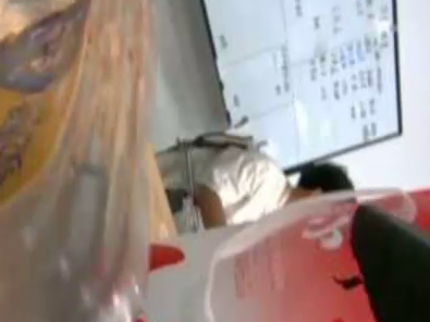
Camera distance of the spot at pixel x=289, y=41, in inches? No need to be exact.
approx. 125 inches

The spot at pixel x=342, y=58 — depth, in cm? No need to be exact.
approx. 317 centimetres

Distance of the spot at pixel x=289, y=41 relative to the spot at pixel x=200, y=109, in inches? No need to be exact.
approx. 28 inches

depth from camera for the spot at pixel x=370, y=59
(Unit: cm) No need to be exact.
approx. 317 centimetres

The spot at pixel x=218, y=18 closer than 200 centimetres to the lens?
no

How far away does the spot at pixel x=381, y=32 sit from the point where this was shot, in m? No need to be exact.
approx. 3.11 metres

